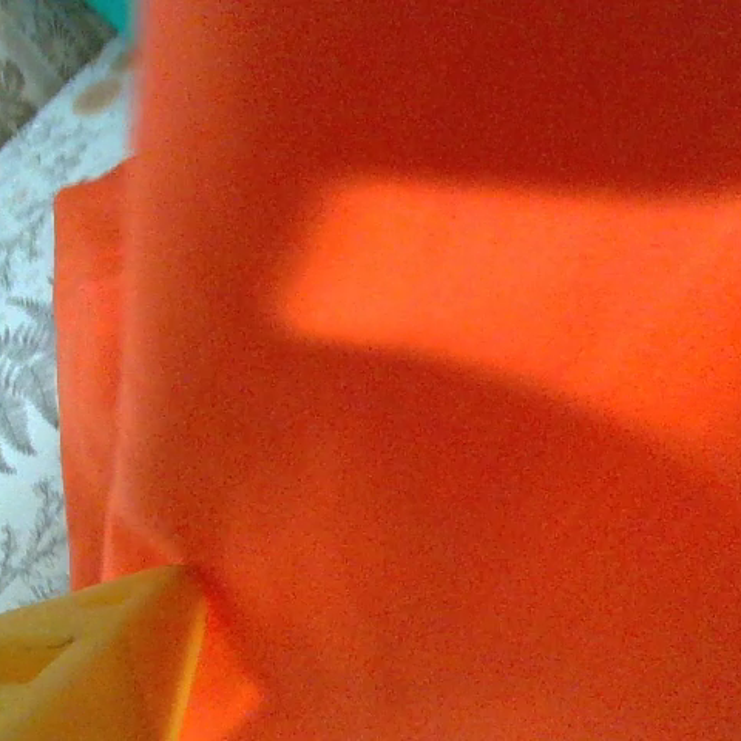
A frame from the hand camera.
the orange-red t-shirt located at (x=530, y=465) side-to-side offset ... right by 1.6 centimetres
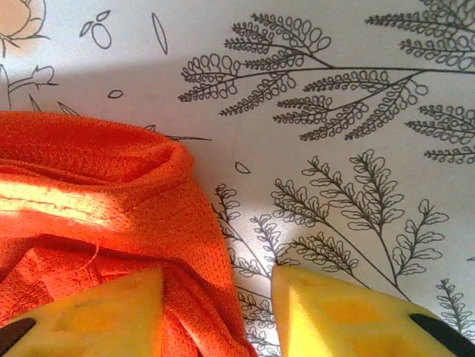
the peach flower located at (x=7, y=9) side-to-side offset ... left by 5.1 centimetres
